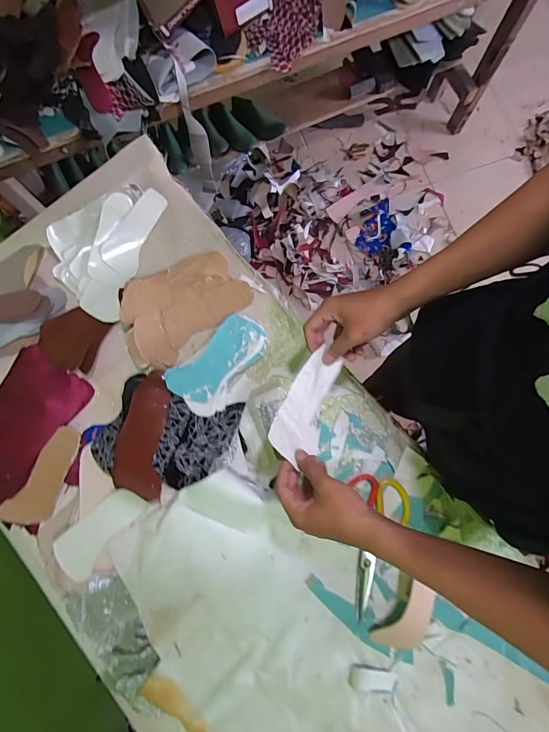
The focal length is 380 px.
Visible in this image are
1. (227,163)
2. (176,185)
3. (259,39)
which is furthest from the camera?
(227,163)

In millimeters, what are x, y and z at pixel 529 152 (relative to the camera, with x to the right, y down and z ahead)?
(1028, -863, 1518)

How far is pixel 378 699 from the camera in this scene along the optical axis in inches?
21.69

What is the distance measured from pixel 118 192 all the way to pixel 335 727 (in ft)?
3.05

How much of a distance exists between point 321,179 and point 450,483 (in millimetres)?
1354

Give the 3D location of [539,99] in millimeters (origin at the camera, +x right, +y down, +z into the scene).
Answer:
(1094, -1099, 1552)

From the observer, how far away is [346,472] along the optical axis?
0.61m

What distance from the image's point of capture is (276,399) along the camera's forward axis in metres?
0.64

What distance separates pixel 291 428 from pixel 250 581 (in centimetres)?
27.3

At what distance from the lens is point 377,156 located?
1558 mm

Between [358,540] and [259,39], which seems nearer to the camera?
[358,540]

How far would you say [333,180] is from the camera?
1.53 metres

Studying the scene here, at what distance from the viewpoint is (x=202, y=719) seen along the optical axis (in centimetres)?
55.8

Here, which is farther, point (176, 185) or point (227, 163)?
point (227, 163)

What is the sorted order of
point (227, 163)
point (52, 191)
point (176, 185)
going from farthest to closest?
1. point (227, 163)
2. point (52, 191)
3. point (176, 185)

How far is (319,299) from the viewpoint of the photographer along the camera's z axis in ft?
4.77

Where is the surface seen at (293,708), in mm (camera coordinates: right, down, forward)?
(27, 508, 556)

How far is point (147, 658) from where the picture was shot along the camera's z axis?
0.55m

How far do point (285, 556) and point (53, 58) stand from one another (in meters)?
1.09

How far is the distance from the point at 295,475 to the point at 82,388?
0.40 metres

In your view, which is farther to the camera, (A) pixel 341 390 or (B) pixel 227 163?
(B) pixel 227 163

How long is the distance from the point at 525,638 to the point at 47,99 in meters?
1.21

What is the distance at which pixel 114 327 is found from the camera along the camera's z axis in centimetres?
65.3
